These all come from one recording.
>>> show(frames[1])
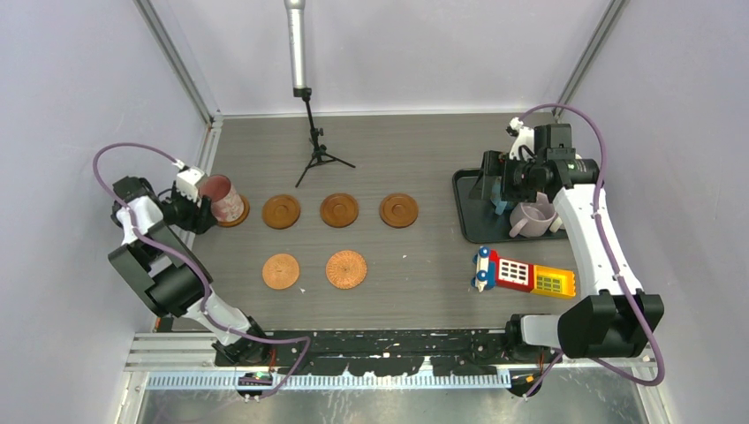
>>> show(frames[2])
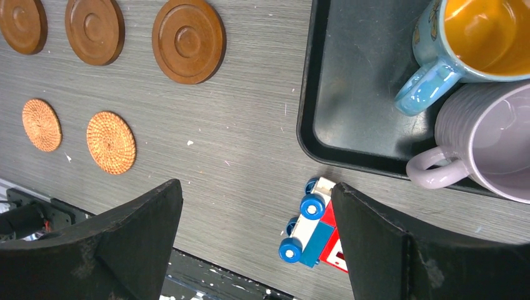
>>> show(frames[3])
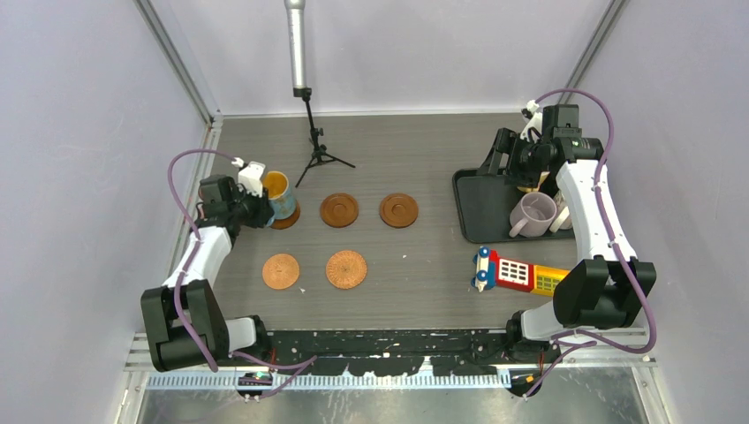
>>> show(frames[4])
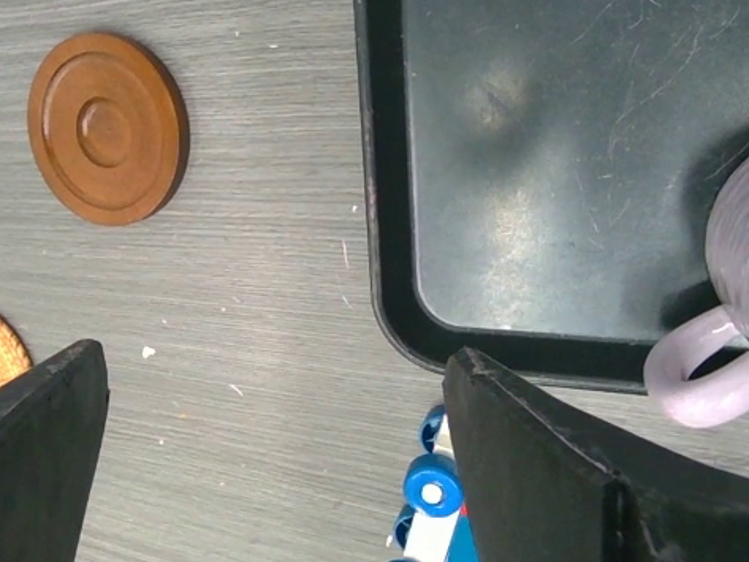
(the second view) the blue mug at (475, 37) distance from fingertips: 10 inches
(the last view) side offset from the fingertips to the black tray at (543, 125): right 5 inches
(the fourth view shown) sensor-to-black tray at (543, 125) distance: 12 inches
